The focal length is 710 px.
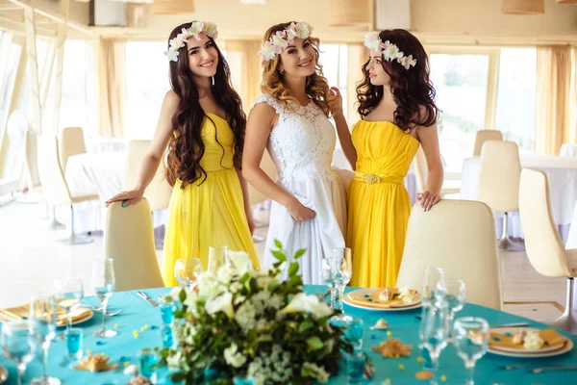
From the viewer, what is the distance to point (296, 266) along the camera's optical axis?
1.63 meters

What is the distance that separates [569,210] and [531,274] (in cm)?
122

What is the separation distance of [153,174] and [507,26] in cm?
1057

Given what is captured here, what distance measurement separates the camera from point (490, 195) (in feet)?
21.7

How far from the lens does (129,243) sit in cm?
296

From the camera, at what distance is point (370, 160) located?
3.36 metres

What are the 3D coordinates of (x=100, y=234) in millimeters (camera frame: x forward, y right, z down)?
(7980, -2102, 468)

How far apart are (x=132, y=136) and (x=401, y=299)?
11822mm

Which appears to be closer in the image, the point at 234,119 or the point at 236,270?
the point at 236,270

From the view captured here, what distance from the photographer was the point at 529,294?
549cm

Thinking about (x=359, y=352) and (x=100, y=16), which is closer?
(x=359, y=352)

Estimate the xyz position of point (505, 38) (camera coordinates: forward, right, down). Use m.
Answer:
(12.74, 3.87, -2.74)

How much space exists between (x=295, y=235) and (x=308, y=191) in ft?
0.72

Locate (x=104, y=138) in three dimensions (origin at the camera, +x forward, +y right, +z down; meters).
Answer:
(11.81, -3.05, -0.90)

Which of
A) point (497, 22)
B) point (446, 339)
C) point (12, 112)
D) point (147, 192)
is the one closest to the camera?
point (446, 339)

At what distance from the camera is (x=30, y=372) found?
5.84 feet

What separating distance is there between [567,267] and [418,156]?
3323 millimetres

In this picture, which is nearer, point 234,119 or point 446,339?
point 446,339

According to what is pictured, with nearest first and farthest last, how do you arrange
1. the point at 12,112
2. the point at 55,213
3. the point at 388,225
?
the point at 388,225
the point at 55,213
the point at 12,112

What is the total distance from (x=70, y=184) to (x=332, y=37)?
21.4 ft

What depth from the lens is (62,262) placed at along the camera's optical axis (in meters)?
6.52

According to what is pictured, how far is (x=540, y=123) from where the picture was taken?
13531mm

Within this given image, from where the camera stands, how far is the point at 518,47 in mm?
13375
